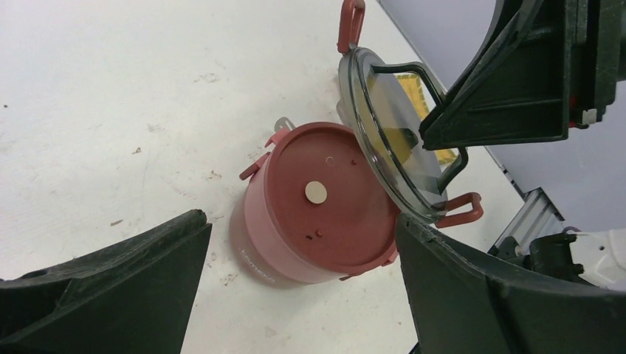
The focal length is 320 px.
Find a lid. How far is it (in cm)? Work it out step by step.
Pixel: (331, 206)
Edge pixels: (288, 133), (367, 270)
Apparent size = √((367 - 288)² + (270 - 133)²) = 158 px
Physical size ≈ 14.0 cm
Depth = focal length · physical size / apparent size = 320 · 14.0 / 158 = 28.4 cm
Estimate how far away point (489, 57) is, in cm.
20.0
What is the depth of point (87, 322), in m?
0.070
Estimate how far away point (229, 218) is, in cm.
41.0
